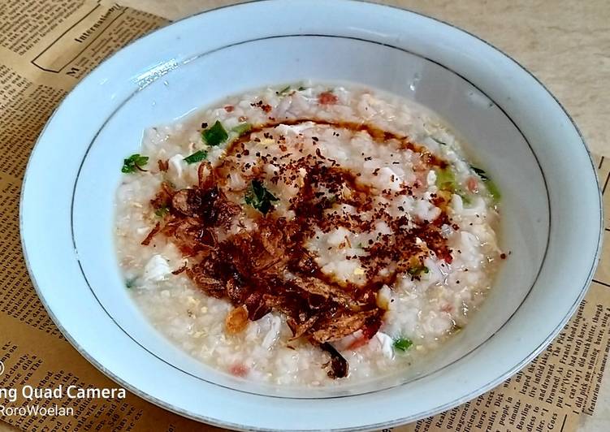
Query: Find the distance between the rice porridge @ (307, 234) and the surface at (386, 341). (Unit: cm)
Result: The actual distance between the rice porridge @ (307, 234) and the surface at (386, 341) is close to 4.9 centimetres.
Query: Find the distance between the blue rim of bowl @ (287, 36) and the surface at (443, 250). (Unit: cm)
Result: The actual distance between the blue rim of bowl @ (287, 36) and the surface at (443, 250) is close to 10.8 centimetres.
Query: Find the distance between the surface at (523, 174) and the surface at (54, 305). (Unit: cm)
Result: The actual distance between the surface at (523, 174) and the surface at (54, 305) is close to 16.4 centimetres.
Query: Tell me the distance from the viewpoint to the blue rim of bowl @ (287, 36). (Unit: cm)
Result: The blue rim of bowl @ (287, 36) has a depth from the camera of 38.5 centimetres.
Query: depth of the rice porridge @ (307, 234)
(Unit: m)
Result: The rice porridge @ (307, 234) appears at a camera distance of 0.339 metres.
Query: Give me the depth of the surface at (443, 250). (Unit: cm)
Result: Measured from the camera, the surface at (443, 250) is 33.8 centimetres away.
